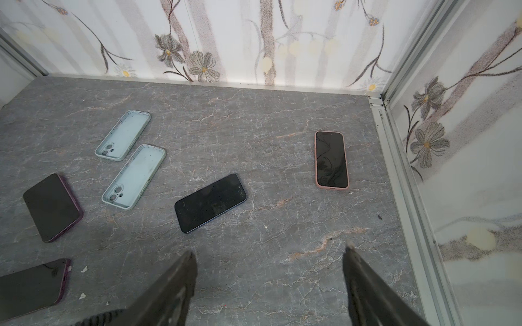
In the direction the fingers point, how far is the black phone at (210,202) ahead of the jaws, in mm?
Along the gripper's pointing direction, the black phone at (210,202) lies ahead of the fingertips by 254mm.

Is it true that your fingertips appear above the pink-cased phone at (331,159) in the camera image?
No.

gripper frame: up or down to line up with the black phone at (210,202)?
For pointing at the black phone at (210,202), the required vertical shift in the tool frame is down.

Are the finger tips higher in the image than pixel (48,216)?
No.

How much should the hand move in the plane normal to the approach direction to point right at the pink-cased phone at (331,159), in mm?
The in-plane displacement from the gripper axis to the pink-cased phone at (331,159) amounts to 158mm to the right and 120mm down.

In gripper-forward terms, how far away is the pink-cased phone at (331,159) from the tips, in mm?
Measured along the approach axis, the fingertips are short of the pink-cased phone at (331,159) by 333mm.

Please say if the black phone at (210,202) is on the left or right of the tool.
Measured against the claw, the black phone at (210,202) lies left.

